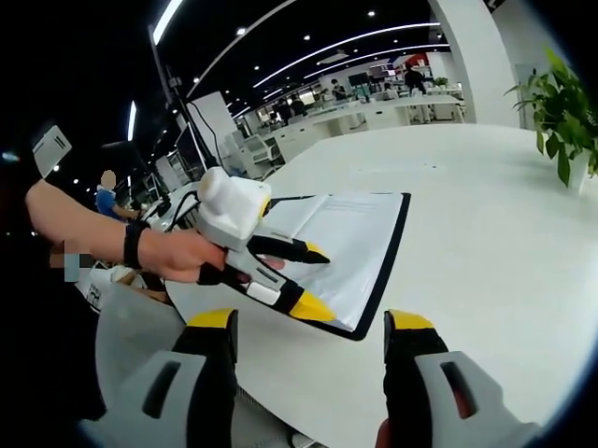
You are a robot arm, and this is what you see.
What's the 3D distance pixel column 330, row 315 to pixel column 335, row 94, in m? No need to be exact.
6.44 m.

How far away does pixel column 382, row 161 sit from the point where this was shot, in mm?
567 mm.

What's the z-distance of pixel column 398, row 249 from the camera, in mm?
279 mm.

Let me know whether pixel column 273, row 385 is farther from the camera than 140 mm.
Yes.

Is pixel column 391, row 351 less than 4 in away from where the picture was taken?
Yes.

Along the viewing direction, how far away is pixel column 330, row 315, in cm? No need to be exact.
20 cm.

